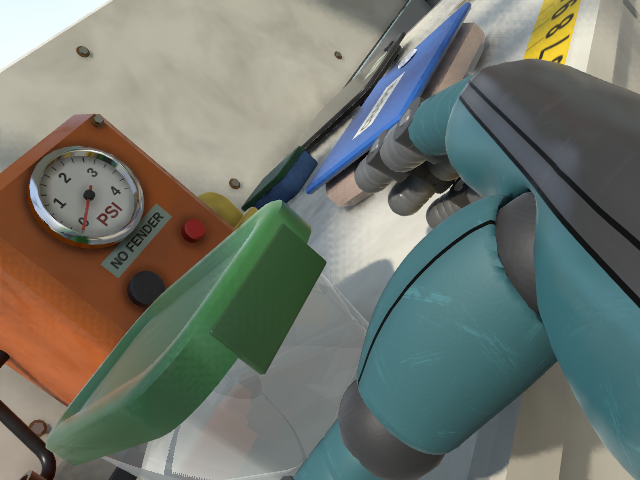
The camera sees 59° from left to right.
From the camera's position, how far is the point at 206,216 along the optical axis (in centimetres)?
47.6

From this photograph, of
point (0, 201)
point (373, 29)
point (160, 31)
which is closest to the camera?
point (0, 201)

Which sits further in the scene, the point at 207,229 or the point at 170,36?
the point at 170,36

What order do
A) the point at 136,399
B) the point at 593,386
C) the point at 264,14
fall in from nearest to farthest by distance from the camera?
the point at 593,386, the point at 136,399, the point at 264,14

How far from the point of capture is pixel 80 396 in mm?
287

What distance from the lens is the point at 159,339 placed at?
0.757ft

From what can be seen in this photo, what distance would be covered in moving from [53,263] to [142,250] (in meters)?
0.064

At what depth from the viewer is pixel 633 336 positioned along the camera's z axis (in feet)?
0.198

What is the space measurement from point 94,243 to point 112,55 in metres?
0.493

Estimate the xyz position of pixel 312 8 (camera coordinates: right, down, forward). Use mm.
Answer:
(-15, -451, 1107)

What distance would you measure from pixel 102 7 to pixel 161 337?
744 millimetres

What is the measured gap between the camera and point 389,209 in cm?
33.6

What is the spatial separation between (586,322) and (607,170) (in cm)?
2.0

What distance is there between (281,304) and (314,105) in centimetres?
85.6

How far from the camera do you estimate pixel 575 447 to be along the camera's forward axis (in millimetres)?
179

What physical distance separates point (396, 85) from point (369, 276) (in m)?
0.177

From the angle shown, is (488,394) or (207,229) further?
(207,229)

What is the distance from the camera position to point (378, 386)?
101 mm

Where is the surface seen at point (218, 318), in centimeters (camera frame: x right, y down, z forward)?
(-3.1, 2.4, 17.1)

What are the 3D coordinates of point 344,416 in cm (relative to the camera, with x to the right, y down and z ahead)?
(0.5, 3.5, 11.2)

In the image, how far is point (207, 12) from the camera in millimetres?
939

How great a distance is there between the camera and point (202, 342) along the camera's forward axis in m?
0.167

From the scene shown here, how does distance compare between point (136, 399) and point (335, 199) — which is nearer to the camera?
point (136, 399)
